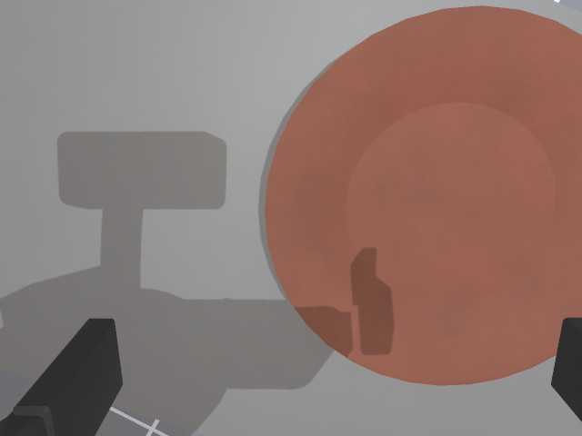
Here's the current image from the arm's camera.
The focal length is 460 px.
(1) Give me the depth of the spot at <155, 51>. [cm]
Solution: 22.0 centimeters.
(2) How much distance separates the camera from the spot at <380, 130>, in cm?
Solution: 22.1 centimeters.
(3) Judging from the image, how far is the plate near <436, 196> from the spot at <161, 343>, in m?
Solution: 0.169 meters.
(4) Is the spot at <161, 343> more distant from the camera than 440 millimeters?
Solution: No.
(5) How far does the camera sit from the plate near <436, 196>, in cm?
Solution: 22.9 centimeters.
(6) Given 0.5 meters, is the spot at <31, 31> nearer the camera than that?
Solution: Yes.
